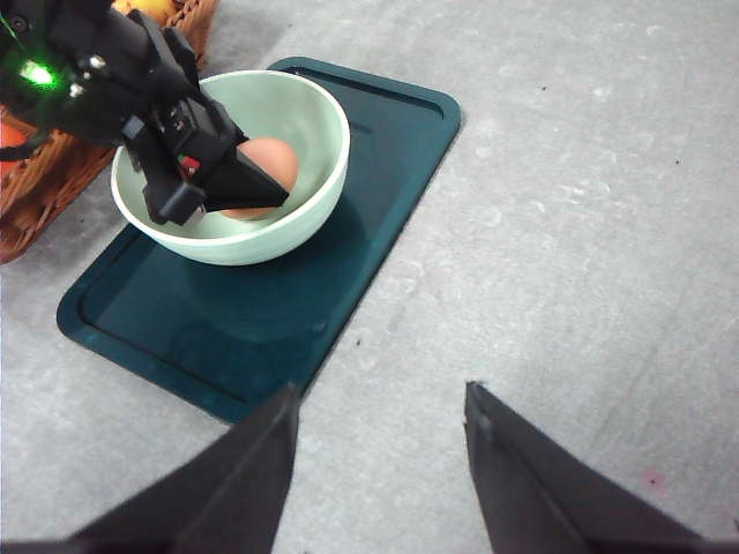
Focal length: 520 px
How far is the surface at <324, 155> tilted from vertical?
approx. 33 deg
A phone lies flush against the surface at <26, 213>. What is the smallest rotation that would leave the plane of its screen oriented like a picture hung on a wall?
approx. 18 deg
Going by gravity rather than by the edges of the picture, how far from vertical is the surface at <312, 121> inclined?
approx. 26 deg
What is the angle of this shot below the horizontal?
approx. 58 deg
